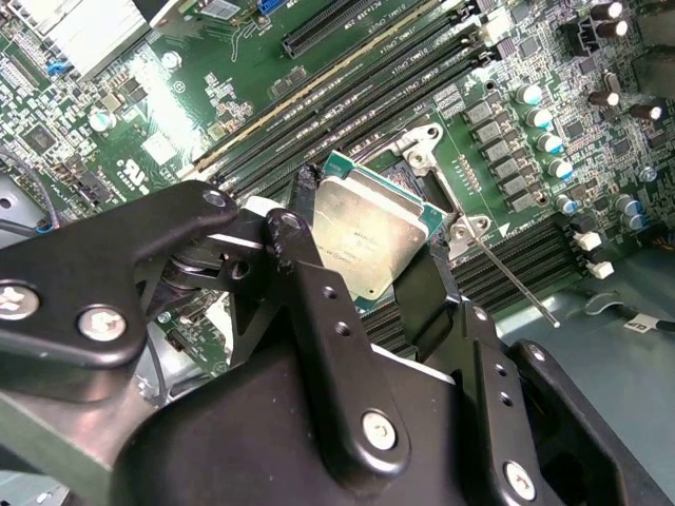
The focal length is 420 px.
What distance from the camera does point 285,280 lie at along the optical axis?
0.094 meters

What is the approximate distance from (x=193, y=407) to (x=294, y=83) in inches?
6.41

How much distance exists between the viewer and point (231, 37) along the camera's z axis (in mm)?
181

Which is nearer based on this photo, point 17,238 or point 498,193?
point 498,193

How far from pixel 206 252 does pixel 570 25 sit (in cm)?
17.8

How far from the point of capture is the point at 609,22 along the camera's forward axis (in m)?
0.171

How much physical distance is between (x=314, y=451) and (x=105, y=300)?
0.132 feet

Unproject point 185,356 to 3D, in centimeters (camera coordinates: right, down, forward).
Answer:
(-10.0, 7.0, 27.5)

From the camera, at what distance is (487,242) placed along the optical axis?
225 mm

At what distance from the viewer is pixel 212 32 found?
180 mm

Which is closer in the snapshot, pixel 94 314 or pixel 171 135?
pixel 94 314

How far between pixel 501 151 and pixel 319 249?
0.109 m

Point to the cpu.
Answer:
(369, 246)

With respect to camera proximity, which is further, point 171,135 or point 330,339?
point 171,135

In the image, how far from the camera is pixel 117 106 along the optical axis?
0.193 meters

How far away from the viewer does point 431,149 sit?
7.89 inches

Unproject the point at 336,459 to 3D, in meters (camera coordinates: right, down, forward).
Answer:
(0.000, 0.030, 0.060)

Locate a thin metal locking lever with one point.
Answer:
(512, 278)

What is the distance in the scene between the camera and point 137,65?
186 mm
